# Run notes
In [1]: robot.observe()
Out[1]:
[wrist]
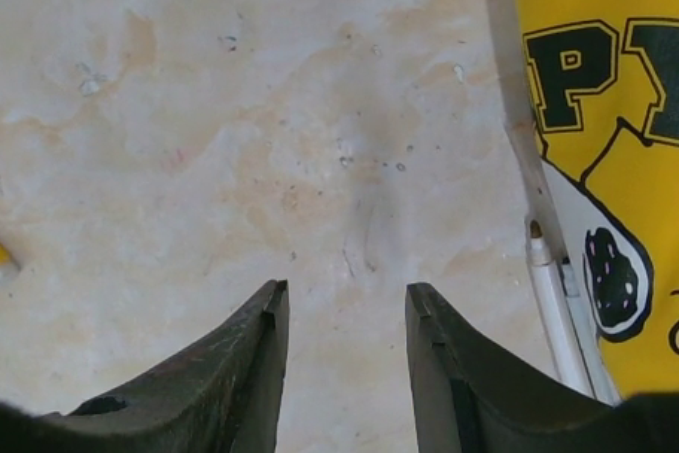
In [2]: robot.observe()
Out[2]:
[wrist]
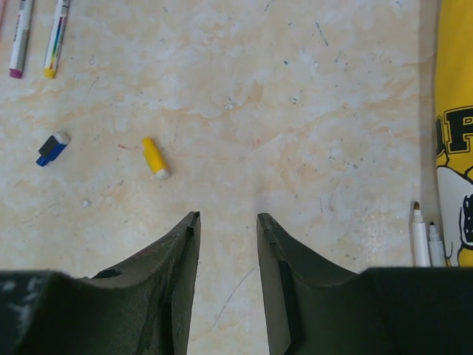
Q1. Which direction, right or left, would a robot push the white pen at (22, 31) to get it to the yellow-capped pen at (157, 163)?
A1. right

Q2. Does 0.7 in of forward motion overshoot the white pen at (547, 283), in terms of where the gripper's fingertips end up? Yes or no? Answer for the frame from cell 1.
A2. no

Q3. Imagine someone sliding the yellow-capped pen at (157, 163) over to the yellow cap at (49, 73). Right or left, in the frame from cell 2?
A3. left

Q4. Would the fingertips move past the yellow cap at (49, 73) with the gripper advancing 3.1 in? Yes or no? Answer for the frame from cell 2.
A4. no

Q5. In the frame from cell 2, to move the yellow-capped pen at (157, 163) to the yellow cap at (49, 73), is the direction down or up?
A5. up

